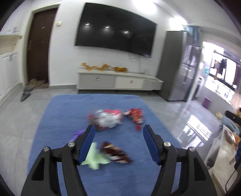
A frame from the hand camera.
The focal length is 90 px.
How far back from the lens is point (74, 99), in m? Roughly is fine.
0.46 meters
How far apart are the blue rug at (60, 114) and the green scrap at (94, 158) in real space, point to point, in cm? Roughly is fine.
25 centimeters
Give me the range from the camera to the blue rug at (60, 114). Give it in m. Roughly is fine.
0.34 meters
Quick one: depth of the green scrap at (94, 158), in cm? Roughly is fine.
21 centimeters
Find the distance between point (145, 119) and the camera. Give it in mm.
426 millimeters
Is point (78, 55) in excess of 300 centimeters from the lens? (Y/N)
N
